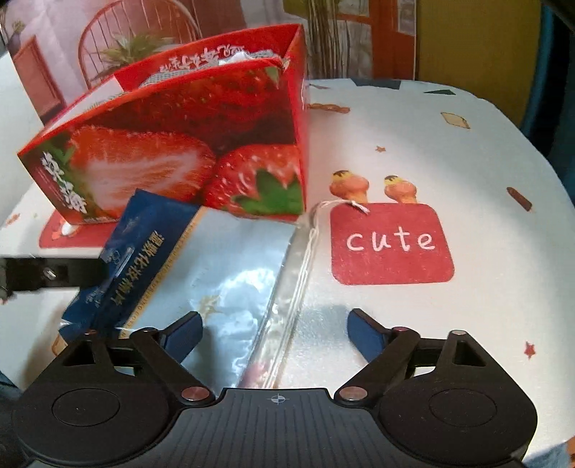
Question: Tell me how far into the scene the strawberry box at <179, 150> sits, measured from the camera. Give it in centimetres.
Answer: 17.6 cm from the camera.

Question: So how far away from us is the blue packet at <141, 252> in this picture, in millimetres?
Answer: It's 176 mm away.

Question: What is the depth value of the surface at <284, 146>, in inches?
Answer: Somewhere near 6.6 in.

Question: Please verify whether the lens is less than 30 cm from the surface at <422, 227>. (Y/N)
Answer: Y

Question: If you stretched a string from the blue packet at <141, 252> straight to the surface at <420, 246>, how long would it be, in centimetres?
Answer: That's roughly 20.7 cm.

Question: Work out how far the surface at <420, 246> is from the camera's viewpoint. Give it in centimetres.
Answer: Depth: 18.4 cm.

